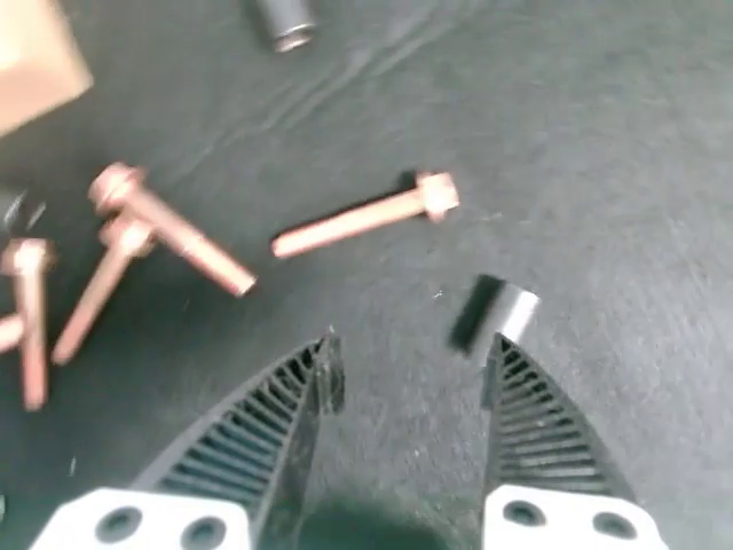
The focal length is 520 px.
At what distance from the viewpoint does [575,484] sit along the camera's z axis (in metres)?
0.083

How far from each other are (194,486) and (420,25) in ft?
0.619

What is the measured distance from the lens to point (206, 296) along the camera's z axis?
0.230 m

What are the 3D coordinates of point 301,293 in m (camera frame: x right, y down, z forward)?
(-0.026, 0.011, 0.225)

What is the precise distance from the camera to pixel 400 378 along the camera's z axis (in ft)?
0.730

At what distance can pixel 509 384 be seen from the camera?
10.7 centimetres

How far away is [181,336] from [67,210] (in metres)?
0.076

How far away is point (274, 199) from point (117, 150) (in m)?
0.073

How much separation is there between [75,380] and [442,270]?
17.6 centimetres

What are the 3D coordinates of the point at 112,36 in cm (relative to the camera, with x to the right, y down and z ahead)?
(-10.7, -10.0, 22.5)

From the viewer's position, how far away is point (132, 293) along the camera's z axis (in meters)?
0.235

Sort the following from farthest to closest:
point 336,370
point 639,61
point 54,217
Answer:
point 54,217, point 639,61, point 336,370

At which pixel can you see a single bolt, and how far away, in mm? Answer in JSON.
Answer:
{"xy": [367, 218], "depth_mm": 209}

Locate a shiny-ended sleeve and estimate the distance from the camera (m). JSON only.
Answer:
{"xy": [490, 312], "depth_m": 0.206}

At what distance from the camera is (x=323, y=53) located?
0.214 meters

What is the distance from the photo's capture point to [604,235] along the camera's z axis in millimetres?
207

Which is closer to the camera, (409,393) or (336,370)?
(336,370)

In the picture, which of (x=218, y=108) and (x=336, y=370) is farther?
(x=218, y=108)

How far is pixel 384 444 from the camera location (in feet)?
0.739
